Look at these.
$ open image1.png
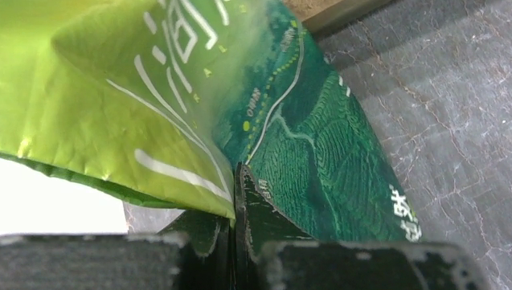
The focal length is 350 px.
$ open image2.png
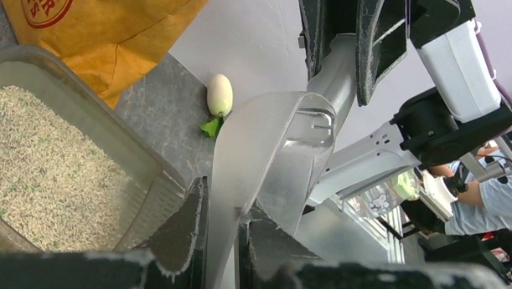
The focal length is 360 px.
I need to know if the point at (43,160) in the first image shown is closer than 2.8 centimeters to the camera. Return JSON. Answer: {"result": false}
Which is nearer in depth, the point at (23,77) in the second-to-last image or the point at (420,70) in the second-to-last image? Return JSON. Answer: {"result": "point at (23,77) in the second-to-last image"}
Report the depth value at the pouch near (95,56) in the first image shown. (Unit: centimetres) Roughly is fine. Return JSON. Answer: {"result_cm": 8}
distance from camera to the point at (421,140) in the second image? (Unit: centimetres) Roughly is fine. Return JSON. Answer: {"result_cm": 53}
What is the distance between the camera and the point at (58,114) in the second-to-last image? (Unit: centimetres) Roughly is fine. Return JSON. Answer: {"result_cm": 6}
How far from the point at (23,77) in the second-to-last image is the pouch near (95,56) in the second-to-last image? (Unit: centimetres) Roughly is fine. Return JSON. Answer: {"result_cm": 2}
